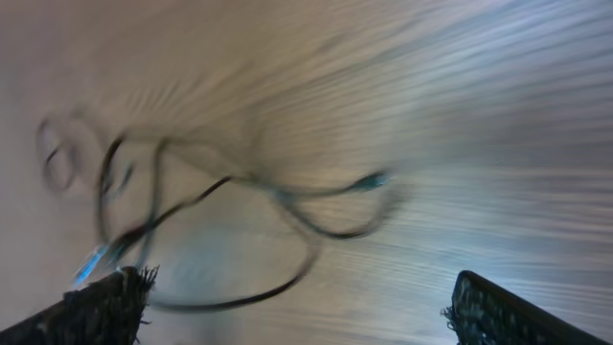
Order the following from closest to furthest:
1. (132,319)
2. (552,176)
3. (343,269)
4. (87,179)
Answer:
(132,319), (552,176), (343,269), (87,179)

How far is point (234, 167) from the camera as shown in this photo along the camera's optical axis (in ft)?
1.287

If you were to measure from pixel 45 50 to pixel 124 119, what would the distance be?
0.302m

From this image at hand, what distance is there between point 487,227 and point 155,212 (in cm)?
49.6

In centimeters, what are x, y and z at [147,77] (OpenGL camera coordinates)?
(-23.0, 13.7, -45.2)

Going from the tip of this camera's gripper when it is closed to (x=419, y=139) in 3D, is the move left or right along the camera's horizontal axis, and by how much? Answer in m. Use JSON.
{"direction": "right", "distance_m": 0.095}

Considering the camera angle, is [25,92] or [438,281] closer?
[438,281]

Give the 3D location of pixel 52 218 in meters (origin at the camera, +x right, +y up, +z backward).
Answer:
(-0.643, -0.121, -0.785)

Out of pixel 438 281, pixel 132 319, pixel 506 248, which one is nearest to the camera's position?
pixel 132 319

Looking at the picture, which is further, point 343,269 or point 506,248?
point 343,269

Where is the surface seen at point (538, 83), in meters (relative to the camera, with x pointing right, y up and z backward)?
(0.155, 0.058, -0.204)

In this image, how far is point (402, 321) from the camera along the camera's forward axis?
31.0 centimetres

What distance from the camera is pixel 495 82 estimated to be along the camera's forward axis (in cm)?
21.7

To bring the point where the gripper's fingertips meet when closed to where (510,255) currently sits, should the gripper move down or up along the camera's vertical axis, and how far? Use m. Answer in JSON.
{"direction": "down", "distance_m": 0.031}

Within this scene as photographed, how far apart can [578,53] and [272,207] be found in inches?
11.79

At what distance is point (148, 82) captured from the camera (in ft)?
1.485

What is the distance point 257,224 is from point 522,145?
0.292 meters

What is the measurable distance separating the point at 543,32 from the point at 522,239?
5.70 inches

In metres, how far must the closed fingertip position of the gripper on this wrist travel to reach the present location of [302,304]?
0.319

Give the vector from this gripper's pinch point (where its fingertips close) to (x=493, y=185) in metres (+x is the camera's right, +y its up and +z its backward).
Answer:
(0.144, 0.024, -0.139)

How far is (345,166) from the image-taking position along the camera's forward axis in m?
0.303

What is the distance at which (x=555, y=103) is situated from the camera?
202mm

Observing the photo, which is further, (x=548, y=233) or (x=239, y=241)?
(x=239, y=241)

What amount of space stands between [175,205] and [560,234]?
1.556 ft

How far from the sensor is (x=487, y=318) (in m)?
0.079

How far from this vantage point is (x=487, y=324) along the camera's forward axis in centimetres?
8.0

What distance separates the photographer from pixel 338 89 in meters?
0.286
